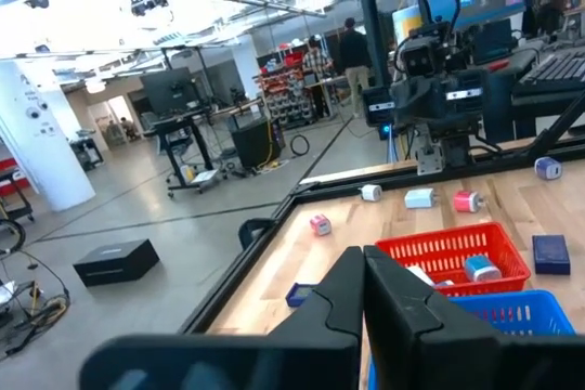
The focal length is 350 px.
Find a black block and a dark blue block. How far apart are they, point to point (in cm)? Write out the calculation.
Black block: pixel (116, 263), depth ≈ 260.4 cm
Dark blue block: pixel (551, 259), depth ≈ 39.6 cm
Gap in the image plane ≈ 190.0 cm
Depth gap = 260.4 - 39.6 = 220.8 cm
Straight-line distance = sqrt(gap in the image plane^2 + depth gap^2) = sqrt(190.0^2 + 220.8^2) = 291.3 cm
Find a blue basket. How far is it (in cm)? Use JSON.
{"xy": [523, 313], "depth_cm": 30.9}
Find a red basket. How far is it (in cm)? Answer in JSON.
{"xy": [437, 250], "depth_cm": 44.3}
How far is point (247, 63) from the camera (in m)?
5.100
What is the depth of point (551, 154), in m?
0.657
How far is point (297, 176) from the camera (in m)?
3.785
